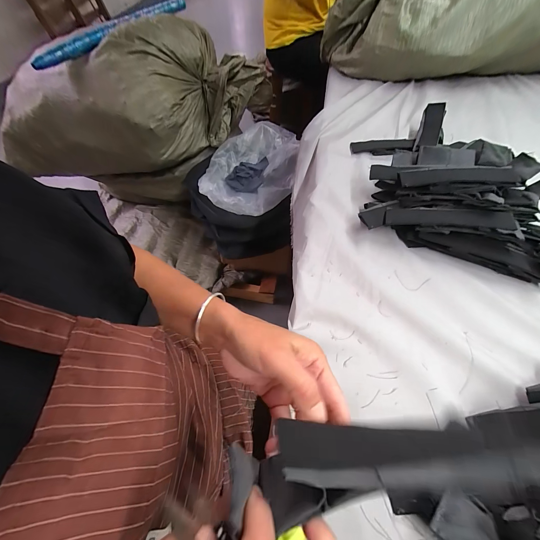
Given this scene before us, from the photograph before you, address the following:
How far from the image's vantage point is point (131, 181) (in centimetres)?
118.0

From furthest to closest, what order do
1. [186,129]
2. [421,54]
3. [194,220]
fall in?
[194,220], [186,129], [421,54]

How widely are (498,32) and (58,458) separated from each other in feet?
3.649

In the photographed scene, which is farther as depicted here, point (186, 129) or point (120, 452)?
point (186, 129)

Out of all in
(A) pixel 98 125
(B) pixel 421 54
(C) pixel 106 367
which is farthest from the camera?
(A) pixel 98 125

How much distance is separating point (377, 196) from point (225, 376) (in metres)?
0.431

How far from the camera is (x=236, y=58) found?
0.927 meters

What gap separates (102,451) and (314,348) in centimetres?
17.2

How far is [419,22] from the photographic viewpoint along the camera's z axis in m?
0.691

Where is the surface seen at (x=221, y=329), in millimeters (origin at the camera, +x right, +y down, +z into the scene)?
(-45, 54, 237)

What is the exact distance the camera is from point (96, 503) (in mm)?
180

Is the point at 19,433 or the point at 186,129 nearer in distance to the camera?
the point at 19,433

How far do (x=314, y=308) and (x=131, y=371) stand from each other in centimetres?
26.4

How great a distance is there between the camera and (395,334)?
0.373 metres

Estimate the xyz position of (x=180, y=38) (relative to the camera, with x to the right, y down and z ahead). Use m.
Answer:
(-0.317, -0.824, 0.922)

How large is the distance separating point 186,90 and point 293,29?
565 millimetres

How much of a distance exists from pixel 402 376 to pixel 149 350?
314mm

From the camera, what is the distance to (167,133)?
916 mm

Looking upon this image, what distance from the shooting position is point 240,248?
94.9cm

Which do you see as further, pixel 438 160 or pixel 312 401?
pixel 438 160

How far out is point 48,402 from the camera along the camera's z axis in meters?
0.156

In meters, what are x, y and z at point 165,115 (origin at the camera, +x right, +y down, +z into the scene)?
(-0.350, -0.518, 0.867)

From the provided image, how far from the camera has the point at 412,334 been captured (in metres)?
0.371
